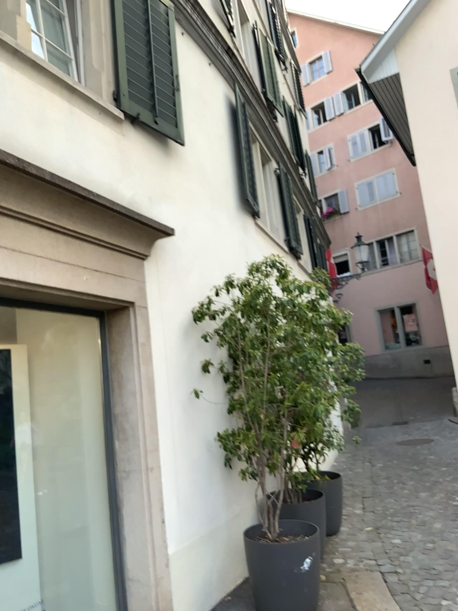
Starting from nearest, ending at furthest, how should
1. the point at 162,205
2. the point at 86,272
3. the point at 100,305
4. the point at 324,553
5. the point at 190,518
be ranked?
the point at 86,272, the point at 100,305, the point at 190,518, the point at 162,205, the point at 324,553

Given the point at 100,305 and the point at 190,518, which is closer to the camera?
the point at 100,305

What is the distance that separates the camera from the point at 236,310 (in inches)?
165

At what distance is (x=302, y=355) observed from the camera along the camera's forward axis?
12.6ft

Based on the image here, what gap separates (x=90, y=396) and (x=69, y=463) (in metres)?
0.51

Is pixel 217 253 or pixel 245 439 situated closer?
pixel 245 439

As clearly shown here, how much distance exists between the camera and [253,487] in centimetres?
461

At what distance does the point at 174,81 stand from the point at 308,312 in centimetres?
234

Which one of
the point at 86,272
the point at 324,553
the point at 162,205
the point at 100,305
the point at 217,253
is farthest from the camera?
the point at 217,253

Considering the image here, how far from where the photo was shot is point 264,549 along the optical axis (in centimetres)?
341

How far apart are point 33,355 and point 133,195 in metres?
1.39

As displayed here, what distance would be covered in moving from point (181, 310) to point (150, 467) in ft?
4.12

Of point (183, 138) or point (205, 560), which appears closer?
point (205, 560)

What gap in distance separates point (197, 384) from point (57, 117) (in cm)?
219

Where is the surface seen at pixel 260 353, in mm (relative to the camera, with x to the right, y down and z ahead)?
(231, 380, 3932)

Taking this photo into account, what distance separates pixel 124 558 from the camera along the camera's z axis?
3270mm

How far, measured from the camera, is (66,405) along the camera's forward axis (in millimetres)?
3705

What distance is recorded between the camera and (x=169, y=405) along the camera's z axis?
365 cm

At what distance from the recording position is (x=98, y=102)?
3551 mm

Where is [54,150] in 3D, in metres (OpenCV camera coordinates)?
(-1.03, -0.90, 3.01)

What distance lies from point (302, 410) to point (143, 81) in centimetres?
284

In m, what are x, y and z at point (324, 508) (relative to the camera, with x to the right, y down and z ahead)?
(0.82, 1.77, 4.42)

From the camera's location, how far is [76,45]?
148 inches
